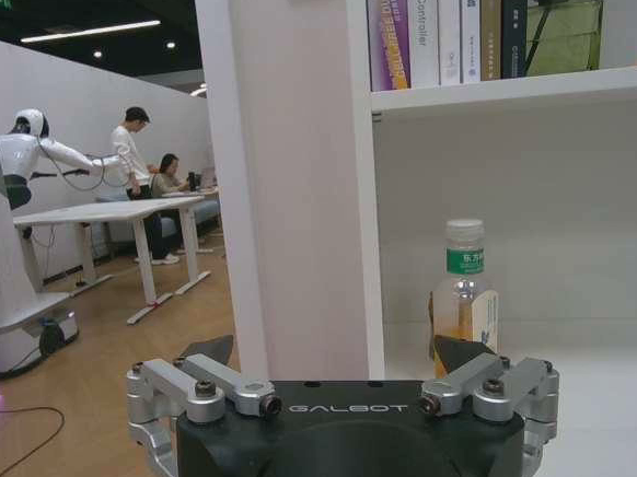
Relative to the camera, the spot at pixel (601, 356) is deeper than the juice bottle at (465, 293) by 0.10 m.
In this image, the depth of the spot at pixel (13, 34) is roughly 6.12 m.
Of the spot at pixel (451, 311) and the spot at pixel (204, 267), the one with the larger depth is the spot at pixel (204, 267).
